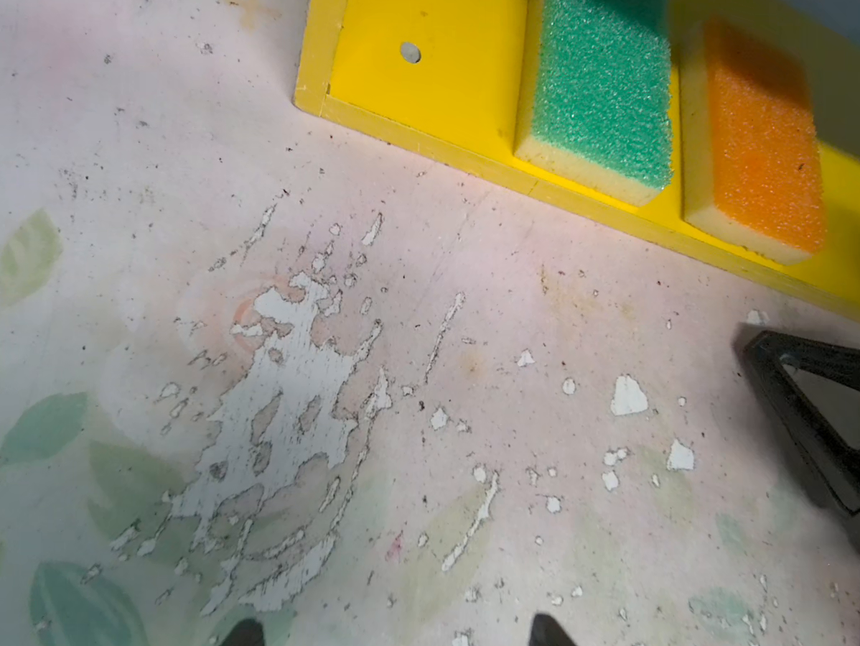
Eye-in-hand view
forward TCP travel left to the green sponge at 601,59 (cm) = 19.2
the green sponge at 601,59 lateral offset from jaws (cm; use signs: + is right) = 9.9
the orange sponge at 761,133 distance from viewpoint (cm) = 24.5
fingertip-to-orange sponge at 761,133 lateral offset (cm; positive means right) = 19.1
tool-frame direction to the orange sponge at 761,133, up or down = up
